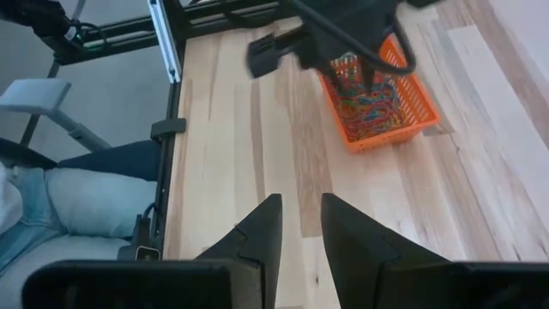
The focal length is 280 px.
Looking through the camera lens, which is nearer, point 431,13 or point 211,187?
point 211,187

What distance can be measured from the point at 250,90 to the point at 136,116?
132.1 centimetres

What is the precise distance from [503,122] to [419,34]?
189mm

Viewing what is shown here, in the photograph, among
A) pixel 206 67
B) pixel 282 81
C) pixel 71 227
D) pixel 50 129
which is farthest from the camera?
pixel 50 129

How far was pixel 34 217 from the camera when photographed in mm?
644

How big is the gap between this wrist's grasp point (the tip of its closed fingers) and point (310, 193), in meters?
0.260

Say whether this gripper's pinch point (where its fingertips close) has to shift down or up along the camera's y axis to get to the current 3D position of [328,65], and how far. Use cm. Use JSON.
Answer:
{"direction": "up", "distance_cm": 10.8}

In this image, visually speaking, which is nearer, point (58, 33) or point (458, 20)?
point (458, 20)

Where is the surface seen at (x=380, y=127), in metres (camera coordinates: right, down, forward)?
(0.140, -0.038, 0.373)

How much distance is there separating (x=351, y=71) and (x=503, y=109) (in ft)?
0.679

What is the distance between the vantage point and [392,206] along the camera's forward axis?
340mm

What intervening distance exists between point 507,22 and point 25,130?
7.544ft

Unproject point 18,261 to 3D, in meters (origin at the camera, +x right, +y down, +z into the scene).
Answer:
(-0.549, 0.224, 0.584)

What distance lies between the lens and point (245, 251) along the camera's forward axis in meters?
0.062

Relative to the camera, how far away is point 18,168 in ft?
2.312

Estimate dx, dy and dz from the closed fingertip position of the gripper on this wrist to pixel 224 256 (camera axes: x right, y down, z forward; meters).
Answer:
(-0.022, 0.003, -0.049)

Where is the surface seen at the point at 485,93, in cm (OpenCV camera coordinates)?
(29.0, -8.7, 38.3)

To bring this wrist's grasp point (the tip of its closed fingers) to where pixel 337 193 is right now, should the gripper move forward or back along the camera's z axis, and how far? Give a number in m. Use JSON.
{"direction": "forward", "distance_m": 0.250}

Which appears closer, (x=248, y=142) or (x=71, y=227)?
(x=248, y=142)

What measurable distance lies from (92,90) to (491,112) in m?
1.999

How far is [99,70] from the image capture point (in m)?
1.785

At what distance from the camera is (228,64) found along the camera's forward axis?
497 millimetres

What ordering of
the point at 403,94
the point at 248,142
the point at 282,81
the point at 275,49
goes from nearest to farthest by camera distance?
1. the point at 275,49
2. the point at 403,94
3. the point at 248,142
4. the point at 282,81

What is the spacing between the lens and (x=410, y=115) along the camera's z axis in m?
0.368

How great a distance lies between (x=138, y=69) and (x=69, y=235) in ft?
4.381

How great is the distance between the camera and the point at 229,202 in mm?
381

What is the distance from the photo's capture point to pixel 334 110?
0.349m
